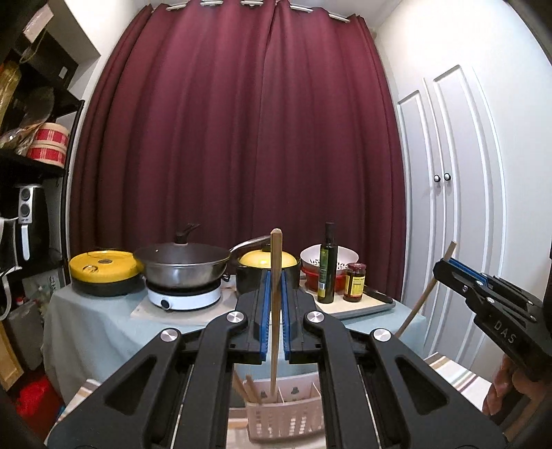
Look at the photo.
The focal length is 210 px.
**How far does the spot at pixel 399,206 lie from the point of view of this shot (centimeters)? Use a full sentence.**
The camera sees the spot at pixel 399,206 at a depth of 95.7 cm.

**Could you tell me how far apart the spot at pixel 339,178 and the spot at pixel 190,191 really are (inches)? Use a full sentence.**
The Euclidean distance from the spot at pixel 339,178 to the spot at pixel 190,191 measures 29.4 in.

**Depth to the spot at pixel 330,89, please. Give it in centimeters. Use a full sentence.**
In this image, the depth of the spot at pixel 330,89 is roughly 99.5 cm.

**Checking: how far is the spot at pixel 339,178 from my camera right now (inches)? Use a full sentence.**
The z-distance from the camera to the spot at pixel 339,178 is 41.0 in.

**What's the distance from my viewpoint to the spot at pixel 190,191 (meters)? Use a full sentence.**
The spot at pixel 190,191 is at a depth of 0.958 m.

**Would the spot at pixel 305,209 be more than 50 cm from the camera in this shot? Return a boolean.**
True

